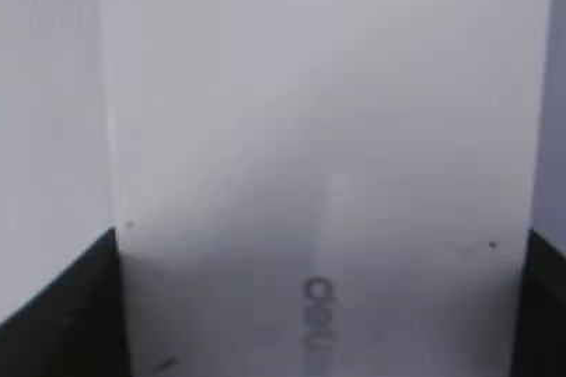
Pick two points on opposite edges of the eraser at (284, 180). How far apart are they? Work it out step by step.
Actual size ≈ 6.0 cm
Endpoints: (114, 180), (533, 180)
Size in the image = 533 − 114 = 419 px
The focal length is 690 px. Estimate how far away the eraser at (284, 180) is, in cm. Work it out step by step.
Depth = focal length × actual size ÷ size in the image = 690 × 6.0 ÷ 419 = 9.9 cm
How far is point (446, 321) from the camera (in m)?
0.106
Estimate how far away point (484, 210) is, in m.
0.100
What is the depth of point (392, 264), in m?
0.103
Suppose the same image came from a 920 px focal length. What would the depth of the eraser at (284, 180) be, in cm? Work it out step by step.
Depth = focal length × actual size ÷ size in the image = 920 × 6.0 ÷ 419 = 13.2 cm
